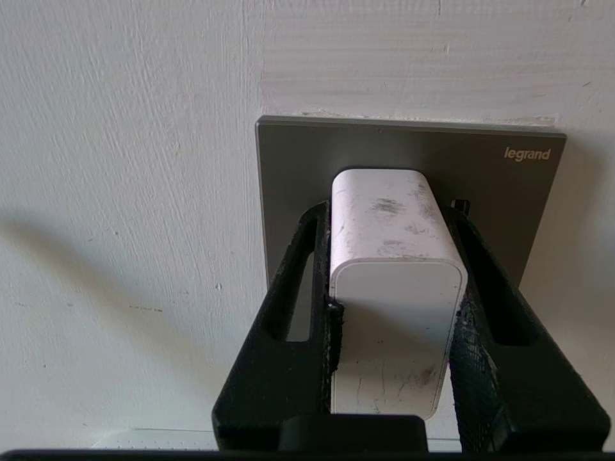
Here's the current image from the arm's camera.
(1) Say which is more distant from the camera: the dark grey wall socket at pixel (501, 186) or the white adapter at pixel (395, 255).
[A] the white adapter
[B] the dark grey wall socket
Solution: B
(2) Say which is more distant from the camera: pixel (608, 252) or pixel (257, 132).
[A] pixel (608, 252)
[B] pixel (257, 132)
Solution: A
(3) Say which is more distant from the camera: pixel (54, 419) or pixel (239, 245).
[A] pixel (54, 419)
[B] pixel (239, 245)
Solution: A
